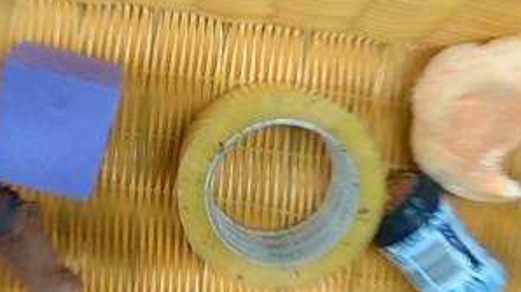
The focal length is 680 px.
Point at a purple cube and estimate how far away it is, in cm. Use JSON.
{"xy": [48, 119], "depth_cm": 33.6}
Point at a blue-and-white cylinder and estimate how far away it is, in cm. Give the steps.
Location: (441, 256)
Endpoints: (403, 273), (462, 226)
Span in the image = √((462 − 403)² + (273 − 226)²) = 75 px
Real span ≈ 4.2 cm
Depth = focal length × real span / span in the image = 680 × 4.2 / 75 = 38.1 cm
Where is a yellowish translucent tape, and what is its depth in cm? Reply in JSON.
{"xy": [282, 184], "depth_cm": 41.1}
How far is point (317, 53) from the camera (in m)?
0.396
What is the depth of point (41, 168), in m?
0.342
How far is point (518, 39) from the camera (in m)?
0.350
